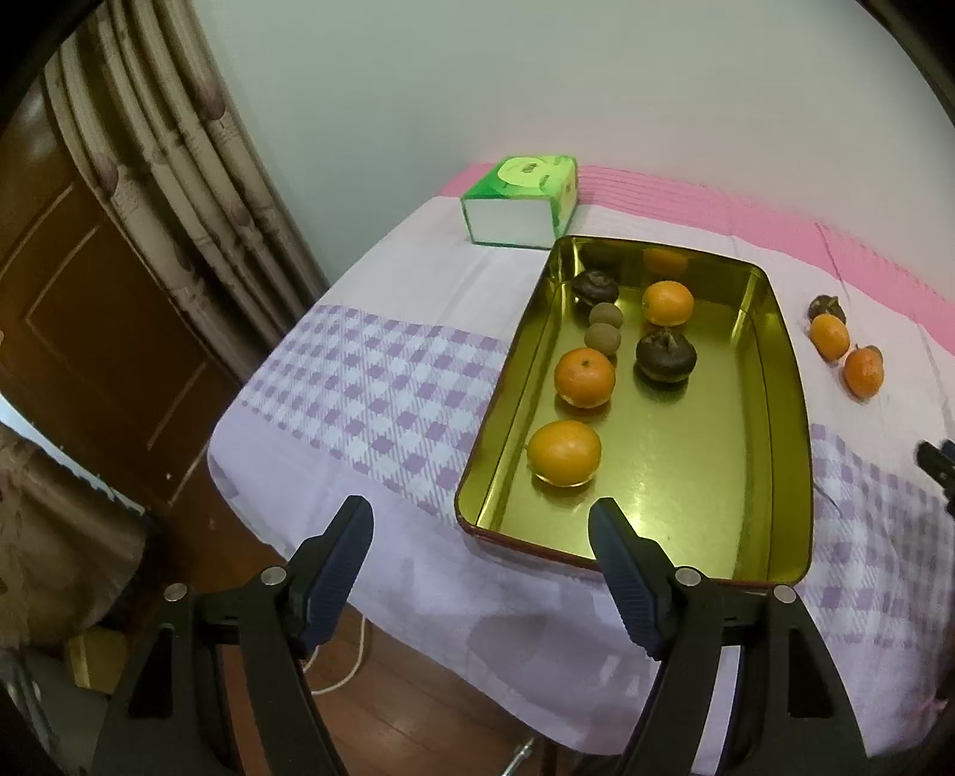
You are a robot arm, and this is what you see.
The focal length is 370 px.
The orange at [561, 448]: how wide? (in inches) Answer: 1.5 inches
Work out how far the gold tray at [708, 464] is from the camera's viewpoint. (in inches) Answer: 7.4 inches
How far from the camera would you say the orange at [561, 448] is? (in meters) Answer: 0.181 meters
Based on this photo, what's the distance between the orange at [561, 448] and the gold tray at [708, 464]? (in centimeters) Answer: 9.7 centimeters
